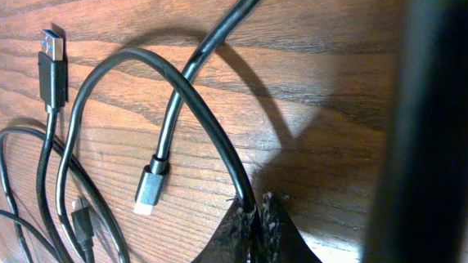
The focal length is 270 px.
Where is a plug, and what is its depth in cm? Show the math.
Location: (52, 65)
Edges: (50, 30), (55, 109)
Size in pixels = sqrt((55 - 50)**2 + (109 - 30)**2) = 79 px
Real size ~ 4.2 cm
Distance from the camera = focal length * real size / size in pixels = 270 * 4.2 / 79 = 14.4 cm
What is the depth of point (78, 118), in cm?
14.2
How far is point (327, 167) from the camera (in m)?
0.081
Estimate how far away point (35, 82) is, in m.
0.160
